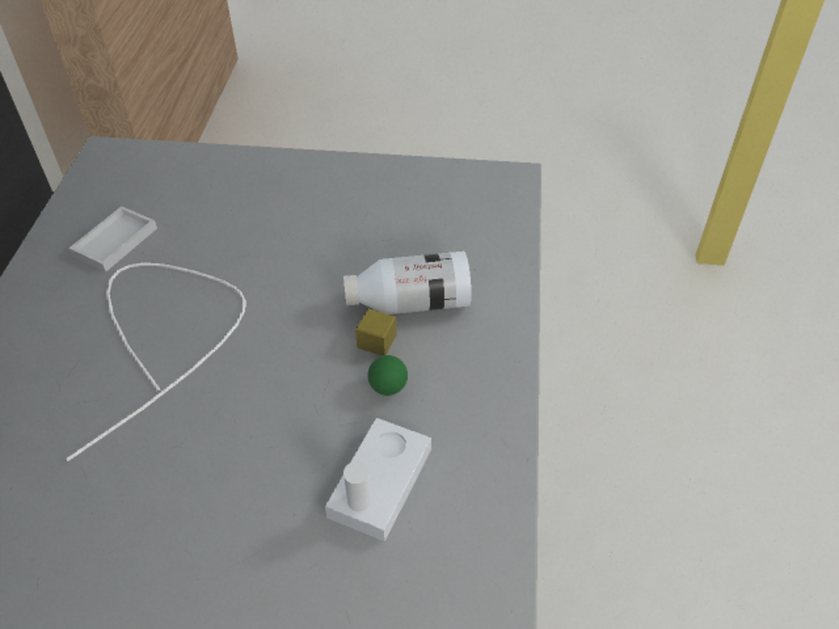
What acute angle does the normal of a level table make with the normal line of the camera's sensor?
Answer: 42°.
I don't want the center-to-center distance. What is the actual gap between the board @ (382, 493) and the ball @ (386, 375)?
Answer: 1.2 inches.
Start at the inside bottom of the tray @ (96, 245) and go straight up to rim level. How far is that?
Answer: 0.3 inches.
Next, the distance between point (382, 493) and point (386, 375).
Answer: 4.5 inches.
